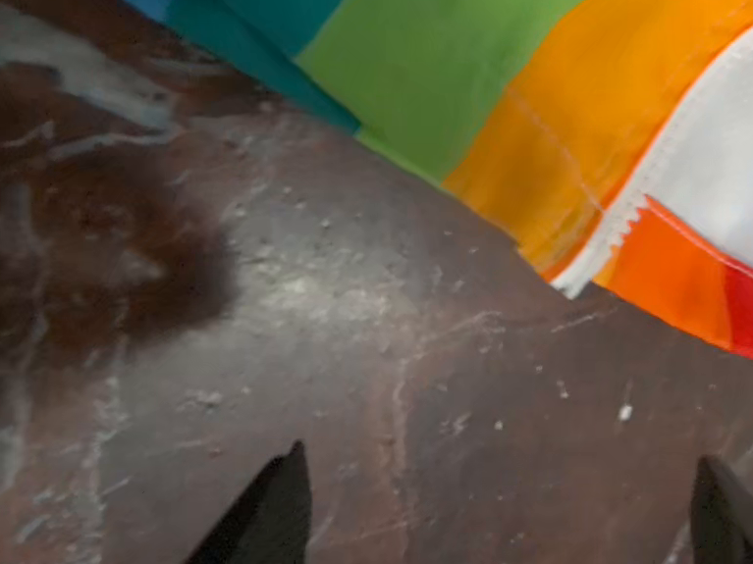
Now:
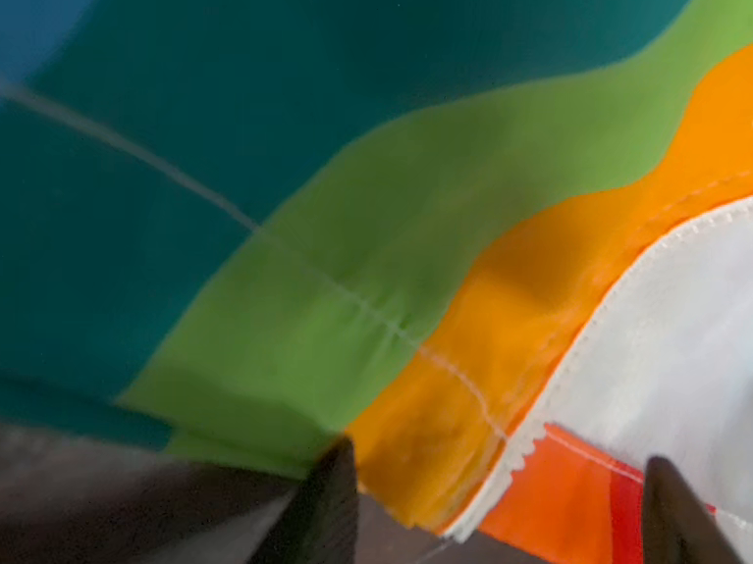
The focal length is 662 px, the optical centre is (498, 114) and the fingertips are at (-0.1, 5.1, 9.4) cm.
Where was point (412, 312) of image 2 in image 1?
[499, 57]
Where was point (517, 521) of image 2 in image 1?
[631, 282]
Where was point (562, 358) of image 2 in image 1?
[647, 149]
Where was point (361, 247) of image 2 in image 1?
out of view
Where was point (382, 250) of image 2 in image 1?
out of view
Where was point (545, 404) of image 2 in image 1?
[637, 187]
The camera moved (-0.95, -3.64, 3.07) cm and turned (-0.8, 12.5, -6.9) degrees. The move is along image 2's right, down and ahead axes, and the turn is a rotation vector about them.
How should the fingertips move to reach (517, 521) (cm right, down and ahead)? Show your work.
Match in image 1: (631, 282)
Lens distortion: small
Without the rotation = (631, 282) rotated by (0.8, -12.5, 6.9) degrees = (465, 275)
Shift in y = 275 − 521 = -246 px
Pixels from centre = 275 − 114 = 161 px
Depth = (focal length × move down − pixels from centre × move ahead) ÷ shift = (662 × (-3.64) − 161 × 3.07) ÷ (-246) = (-2409.68 − 494.27) ÷ (-246) = -2903.95 ÷ (-246) = 11.8 cm
Right of the camera ≈ 0.3 cm
Down from the camera ≈ 6.8 cm
Offset = (right, down, depth) − fingertips = (0.3, 6.8, 11.8) − (-0.1, 5.1, 9.4) = (0.4, 1.7, 2.4) cm
If I closed now, would that point be between the fingertips? no
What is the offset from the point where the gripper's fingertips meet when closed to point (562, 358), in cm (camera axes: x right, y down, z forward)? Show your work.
Match in image 1: (647, 149)
Lens distortion: small
Without the rotation = (647, 149) rotated by (0.8, -12.5, 6.9) degrees = (496, 148)
Shift in y = 148 − 358 = -210 px
Pixels from centre = 148 − 114 = 34 px
Depth = (focal length × move down − pixels from centre × move ahead) ÷ shift = (662 × (-3.64) − 34 × 3.07) ÷ (-210) = (-2409.68 − 104.38) ÷ (-210) = -2514.06 ÷ (-210) = 12.0 cm
Right of the camera ≈ 1.1 cm
Down from the camera ≈ 4.1 cm
Offset = (right, down, depth) − fingertips = (1.1, 4.1, 12.0) − (-0.1, 5.1, 9.4) = (1.2, -1.0, 2.6) cm
If I closed now, would that point be between the fingertips? no
